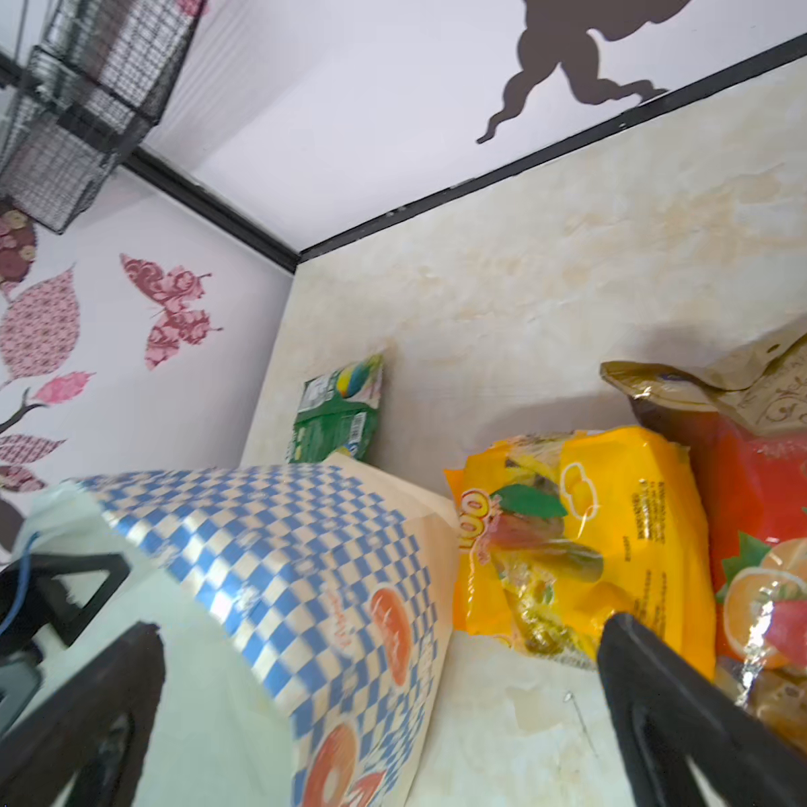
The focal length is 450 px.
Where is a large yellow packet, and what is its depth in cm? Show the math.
Location: (584, 525)
Edge pixels: (460, 562), (707, 549)
Apparent size = √((707 − 460)² + (562 − 549)²) = 247 px
Actual size ≈ 15.4 cm
Distance = focal length × actual size / apparent size = 450 × 15.4 / 247 = 28.1 cm
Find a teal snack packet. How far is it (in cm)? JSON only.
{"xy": [337, 418], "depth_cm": 55.9}
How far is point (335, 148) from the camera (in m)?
0.626
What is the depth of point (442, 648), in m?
0.335
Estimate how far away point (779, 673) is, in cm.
21.8
